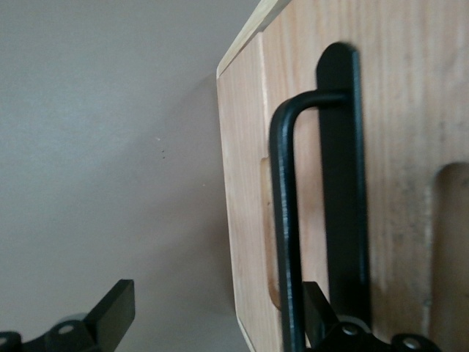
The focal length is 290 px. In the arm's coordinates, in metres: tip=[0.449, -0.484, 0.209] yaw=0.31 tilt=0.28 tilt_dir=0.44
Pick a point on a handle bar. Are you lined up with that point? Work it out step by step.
Handle bar: at (284, 191)
Where the gripper would land: (181, 201)
Offset right in the image ≈ 0.020 m
Offset up in the image ≈ 0.053 m
Image right, in the arm's axes = (cos(yaw), sin(yaw)) = (cos(0.31), sin(0.31)) = (0.952, 0.305)
Image up, in the arm's axes = (-sin(yaw), cos(yaw)) = (-0.305, 0.952)
Move = offset right × image right + offset up × image up = 0.020 × (0.952, 0.305) + 0.053 × (-0.305, 0.952) = (0.003, 0.057) m
Goal = tip + move = (0.449, -0.484) + (0.003, 0.057) = (0.452, -0.427) m
Length of the move = √(0.003² + 0.057²) = 0.057 m
Lined up (within 0.02 m)? 0.057 ≥ 0.02, so no
